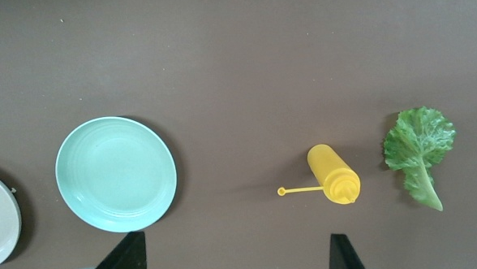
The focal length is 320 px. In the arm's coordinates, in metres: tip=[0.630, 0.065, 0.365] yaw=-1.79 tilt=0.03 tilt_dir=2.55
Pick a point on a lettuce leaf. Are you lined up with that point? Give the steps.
Lettuce leaf: at (417, 143)
Spot straight below the gripper: (255, 131)
Error right in the picture ≈ 0.265 m
Error up in the picture ≈ -0.020 m
Picture right, in the arm's axes = (cos(yaw), sin(yaw)) = (cos(-1.79), sin(-1.79)) = (-0.217, -0.976)
Picture up, in the arm's axes = (-sin(yaw), cos(yaw)) = (0.976, -0.217)
Move = error right · picture right + error up · picture up = 0.265 · (-0.217, -0.976) + (-0.020) · (0.976, -0.217) = (-0.077, -0.254) m
Target = tip + move = (0.630, 0.065) + (-0.077, -0.254) = (0.553, -0.189) m
Distance to move = √((-0.077)² + (-0.254)²) = 0.265 m
Lined up (within 0.02 m)? 0.265 ≥ 0.02, so no
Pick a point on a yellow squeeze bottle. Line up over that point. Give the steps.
Yellow squeeze bottle: at (339, 182)
Spot straight below the gripper: (255, 131)
Error right in the picture ≈ 0.107 m
Error up in the picture ≈ -0.043 m
Picture right, in the arm's axes = (cos(yaw), sin(yaw)) = (cos(-1.79), sin(-1.79)) = (-0.217, -0.976)
Picture up, in the arm's axes = (-sin(yaw), cos(yaw)) = (0.976, -0.217)
Move = error right · picture right + error up · picture up = 0.107 · (-0.217, -0.976) + (-0.043) · (0.976, -0.217) = (-0.065, -0.095) m
Target = tip + move = (0.630, 0.065) + (-0.065, -0.095) = (0.565, -0.030) m
Distance to move = √((-0.065)² + (-0.095)²) = 0.115 m
Already lined up (within 0.02 m)? 0.115 ≥ 0.02, so no
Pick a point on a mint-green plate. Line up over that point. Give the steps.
Mint-green plate: at (116, 171)
Spot straight below the gripper: (255, 131)
Error right in the picture ≈ -0.237 m
Error up in the picture ≈ -0.066 m
Picture right, in the arm's axes = (cos(yaw), sin(yaw)) = (cos(-1.79), sin(-1.79)) = (-0.217, -0.976)
Picture up, in the arm's axes = (-sin(yaw), cos(yaw)) = (0.976, -0.217)
Move = error right · picture right + error up · picture up = -0.237 · (-0.217, -0.976) + (-0.066) · (0.976, -0.217) = (-0.013, 0.246) m
Target = tip + move = (0.630, 0.065) + (-0.013, 0.246) = (0.617, 0.311) m
Distance to move = √((-0.013)² + 0.246²) = 0.246 m
Already lined up (within 0.02 m)? 0.246 ≥ 0.02, so no
